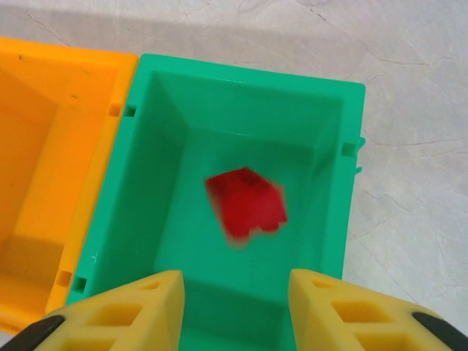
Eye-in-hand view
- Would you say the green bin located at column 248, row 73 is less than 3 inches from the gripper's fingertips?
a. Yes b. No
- b
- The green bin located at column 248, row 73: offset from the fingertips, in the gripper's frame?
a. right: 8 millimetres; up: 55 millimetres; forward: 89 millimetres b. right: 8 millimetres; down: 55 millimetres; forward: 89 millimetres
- a
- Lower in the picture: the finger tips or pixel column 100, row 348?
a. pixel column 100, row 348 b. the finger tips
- a
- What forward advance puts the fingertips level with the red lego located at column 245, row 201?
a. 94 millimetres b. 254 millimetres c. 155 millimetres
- a
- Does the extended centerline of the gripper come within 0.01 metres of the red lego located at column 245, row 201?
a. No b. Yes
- a
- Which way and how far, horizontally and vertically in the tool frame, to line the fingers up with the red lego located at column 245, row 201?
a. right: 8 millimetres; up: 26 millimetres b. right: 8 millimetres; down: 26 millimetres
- b
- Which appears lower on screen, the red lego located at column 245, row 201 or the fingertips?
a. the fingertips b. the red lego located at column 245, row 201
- a
